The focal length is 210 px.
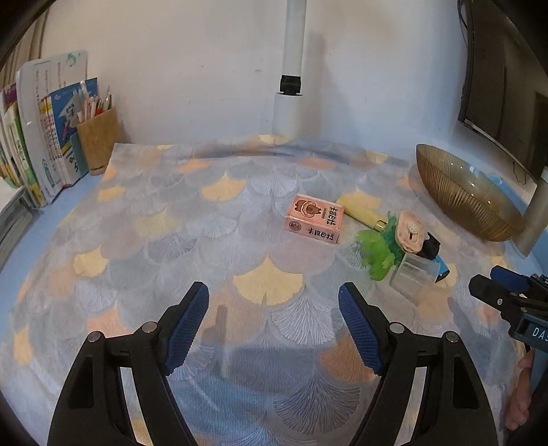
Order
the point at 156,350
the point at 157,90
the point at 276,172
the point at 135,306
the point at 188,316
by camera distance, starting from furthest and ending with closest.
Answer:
1. the point at 157,90
2. the point at 276,172
3. the point at 135,306
4. the point at 188,316
5. the point at 156,350

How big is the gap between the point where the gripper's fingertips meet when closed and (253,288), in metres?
0.036

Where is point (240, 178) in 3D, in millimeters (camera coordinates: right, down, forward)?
(-40, -65, 263)

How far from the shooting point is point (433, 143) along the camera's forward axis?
370 mm

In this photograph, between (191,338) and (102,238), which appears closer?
(191,338)

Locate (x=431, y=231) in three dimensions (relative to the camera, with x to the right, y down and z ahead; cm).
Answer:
(21.7, 0.3, 22.6)

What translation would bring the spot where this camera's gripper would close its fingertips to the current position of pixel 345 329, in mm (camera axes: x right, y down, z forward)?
(54, 39, 6)

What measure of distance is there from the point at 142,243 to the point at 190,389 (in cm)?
14.9

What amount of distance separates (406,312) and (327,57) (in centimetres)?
40.7

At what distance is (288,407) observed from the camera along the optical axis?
0.095 m

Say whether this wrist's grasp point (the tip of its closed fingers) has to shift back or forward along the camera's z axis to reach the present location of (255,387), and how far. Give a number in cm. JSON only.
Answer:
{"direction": "back", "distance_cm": 2.7}

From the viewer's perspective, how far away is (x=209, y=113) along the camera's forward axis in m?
0.352

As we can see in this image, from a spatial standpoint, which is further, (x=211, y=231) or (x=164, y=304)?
(x=211, y=231)

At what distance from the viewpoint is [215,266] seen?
175mm

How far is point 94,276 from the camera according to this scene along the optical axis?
0.148m

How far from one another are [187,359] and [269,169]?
23.8 centimetres

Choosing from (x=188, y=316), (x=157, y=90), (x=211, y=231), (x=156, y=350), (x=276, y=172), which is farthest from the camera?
(x=157, y=90)

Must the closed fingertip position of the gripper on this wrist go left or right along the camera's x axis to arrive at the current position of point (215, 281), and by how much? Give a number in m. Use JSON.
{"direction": "left", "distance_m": 0.045}

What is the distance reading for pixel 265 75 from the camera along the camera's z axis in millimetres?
308

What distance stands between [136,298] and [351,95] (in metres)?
0.453

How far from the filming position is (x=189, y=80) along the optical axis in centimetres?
30.4

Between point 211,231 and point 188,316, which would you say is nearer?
point 188,316

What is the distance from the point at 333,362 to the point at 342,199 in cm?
18.3

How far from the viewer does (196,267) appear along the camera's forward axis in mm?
172

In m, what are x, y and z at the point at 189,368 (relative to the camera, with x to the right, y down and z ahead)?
(-0.053, 0.090, 0.108)

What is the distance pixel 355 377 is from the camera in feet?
0.356

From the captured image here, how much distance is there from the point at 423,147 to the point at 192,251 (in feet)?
1.389
